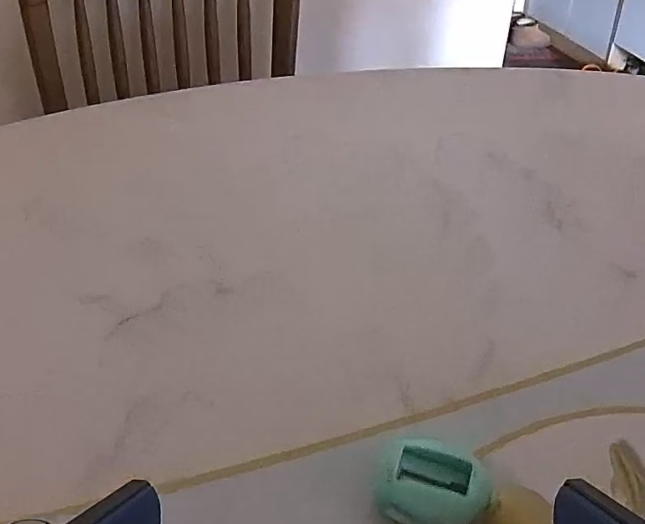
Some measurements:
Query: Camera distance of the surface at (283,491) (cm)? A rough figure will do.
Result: 20cm
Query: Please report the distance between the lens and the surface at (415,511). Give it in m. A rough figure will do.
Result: 0.18m
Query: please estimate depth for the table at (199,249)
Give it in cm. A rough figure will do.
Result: 29cm
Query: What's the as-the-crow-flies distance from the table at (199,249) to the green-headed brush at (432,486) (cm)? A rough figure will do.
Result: 16cm
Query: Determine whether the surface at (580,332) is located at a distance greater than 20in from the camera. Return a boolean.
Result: false
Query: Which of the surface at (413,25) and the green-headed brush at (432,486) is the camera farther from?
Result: the surface at (413,25)
